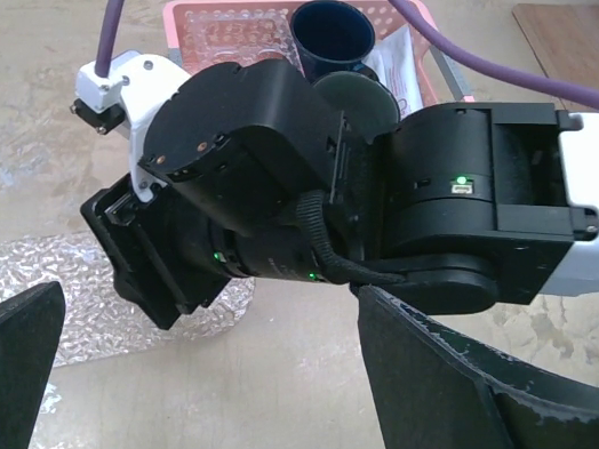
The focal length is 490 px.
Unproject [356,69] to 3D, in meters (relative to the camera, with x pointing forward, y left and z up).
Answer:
(0.505, -0.055, 0.157)

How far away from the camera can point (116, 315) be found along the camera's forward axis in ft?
1.36

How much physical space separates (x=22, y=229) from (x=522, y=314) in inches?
19.37

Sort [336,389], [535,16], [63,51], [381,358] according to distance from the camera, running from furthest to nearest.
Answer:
[535,16] → [63,51] → [336,389] → [381,358]

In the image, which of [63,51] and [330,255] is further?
[63,51]

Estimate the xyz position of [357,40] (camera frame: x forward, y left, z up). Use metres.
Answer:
(0.537, -0.060, 0.198)

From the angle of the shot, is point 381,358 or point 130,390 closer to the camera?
point 381,358

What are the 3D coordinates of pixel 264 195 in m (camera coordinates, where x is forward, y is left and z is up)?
(0.203, 0.015, 0.012)

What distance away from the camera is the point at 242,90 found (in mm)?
187

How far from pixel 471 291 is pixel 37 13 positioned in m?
0.57

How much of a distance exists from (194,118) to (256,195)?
0.04 m

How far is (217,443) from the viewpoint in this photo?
0.39 metres

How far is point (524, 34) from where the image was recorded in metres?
0.73

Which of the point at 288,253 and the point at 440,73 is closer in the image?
the point at 288,253

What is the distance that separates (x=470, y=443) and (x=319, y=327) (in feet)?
1.25

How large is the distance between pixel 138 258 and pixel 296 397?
0.21 m

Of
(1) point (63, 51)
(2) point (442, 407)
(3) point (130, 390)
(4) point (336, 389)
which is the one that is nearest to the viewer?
(2) point (442, 407)

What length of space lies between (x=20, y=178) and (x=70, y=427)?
0.768ft

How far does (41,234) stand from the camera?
0.42 m

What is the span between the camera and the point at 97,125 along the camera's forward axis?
25.0cm

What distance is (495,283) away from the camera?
0.20 meters

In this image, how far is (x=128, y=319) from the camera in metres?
0.41

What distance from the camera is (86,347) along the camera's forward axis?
39.6 cm
